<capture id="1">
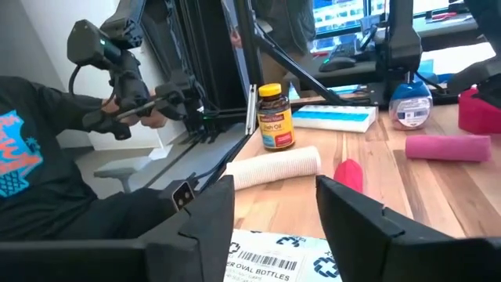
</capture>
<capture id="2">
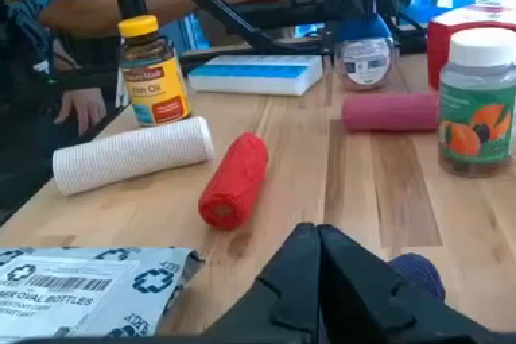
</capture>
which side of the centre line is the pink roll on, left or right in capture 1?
Right.
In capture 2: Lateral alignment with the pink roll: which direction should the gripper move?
Right.
